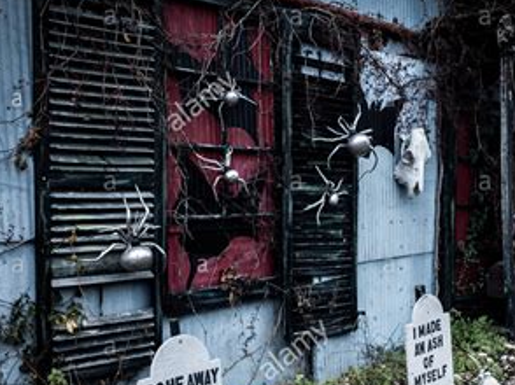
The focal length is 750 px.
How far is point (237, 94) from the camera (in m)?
4.730
